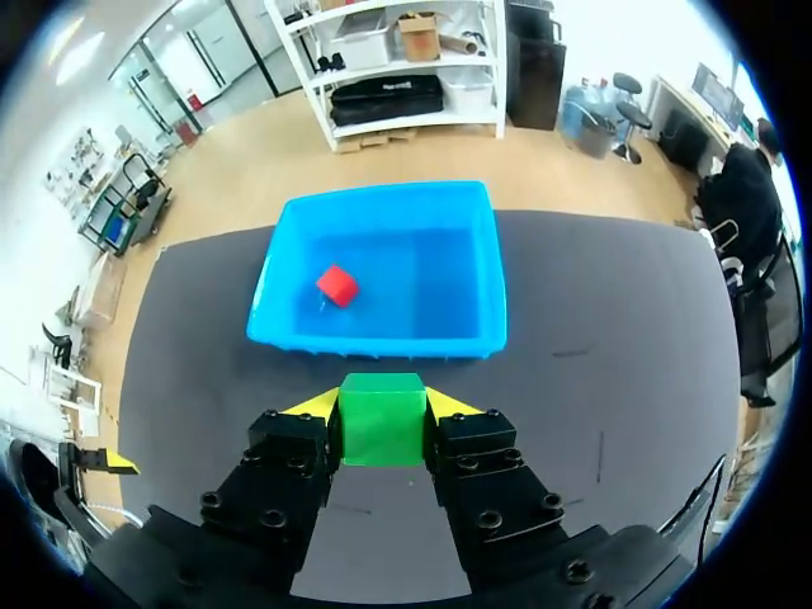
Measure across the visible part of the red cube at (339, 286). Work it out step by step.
Physical size ≈ 4.1 cm
Edges: (325, 272), (352, 299)
Size in pixels = √((352 − 325)² + (299 − 272)²) = 38 px
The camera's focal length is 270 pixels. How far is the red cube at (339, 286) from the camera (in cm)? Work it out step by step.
Depth = focal length × physical size / size in pixels = 270 × 4.1 / 38 = 29.1 cm
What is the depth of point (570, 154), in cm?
124.1
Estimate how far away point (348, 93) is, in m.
1.34
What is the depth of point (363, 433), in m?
0.09
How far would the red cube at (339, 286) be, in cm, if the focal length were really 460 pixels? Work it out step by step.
Depth = focal length × physical size / size in pixels = 460 × 4.1 / 38 = 49.6 cm
